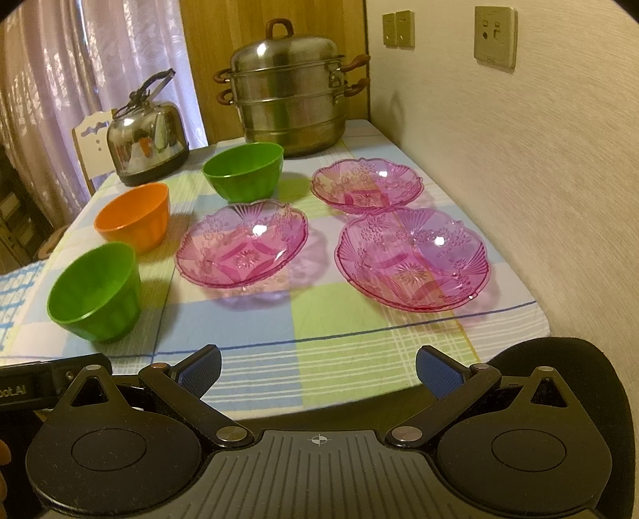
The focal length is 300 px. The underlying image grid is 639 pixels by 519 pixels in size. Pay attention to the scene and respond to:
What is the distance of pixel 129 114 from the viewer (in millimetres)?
569

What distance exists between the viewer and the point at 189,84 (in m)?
1.322

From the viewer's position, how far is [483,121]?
0.342 meters

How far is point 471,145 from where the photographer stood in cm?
39.0

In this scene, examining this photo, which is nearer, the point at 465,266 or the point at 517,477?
the point at 517,477

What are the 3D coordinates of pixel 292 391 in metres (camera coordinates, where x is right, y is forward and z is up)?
(-0.026, 0.268, -0.110)

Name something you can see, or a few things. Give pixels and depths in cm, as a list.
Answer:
- checked tablecloth [340,319]: 32.4 cm
- textured wall [538,159]: 25.7 cm

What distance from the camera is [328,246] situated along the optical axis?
0.415 m

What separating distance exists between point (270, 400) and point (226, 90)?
75.9 centimetres

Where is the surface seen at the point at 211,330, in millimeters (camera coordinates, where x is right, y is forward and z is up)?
(-125, 329, -64)

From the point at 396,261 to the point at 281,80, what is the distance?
444 millimetres

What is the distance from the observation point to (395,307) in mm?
304

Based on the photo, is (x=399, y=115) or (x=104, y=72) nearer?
(x=399, y=115)

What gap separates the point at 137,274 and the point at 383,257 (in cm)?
31.4

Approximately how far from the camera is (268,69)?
1.633 feet

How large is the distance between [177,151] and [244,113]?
0.745 feet

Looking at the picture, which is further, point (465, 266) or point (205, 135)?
point (205, 135)

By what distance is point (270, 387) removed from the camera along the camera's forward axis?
27.2cm
